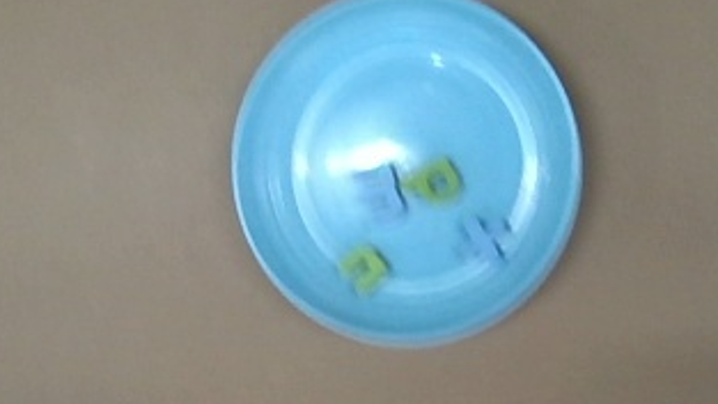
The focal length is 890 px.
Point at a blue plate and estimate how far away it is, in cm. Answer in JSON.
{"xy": [404, 138], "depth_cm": 52.3}
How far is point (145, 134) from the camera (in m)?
0.562
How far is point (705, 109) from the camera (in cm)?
49.1
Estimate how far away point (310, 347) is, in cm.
55.9
